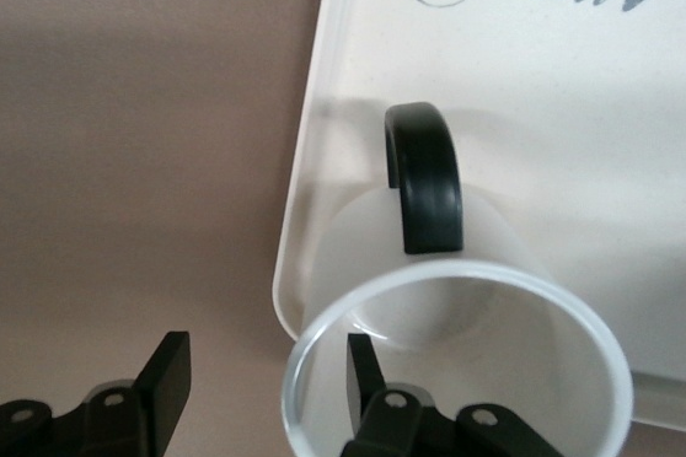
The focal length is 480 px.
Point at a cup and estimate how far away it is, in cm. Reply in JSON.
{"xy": [471, 326], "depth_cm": 21.7}
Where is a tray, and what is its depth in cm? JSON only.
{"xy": [526, 15], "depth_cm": 17.6}
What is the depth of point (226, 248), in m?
0.224
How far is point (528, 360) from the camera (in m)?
0.177
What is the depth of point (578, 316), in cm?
11.9
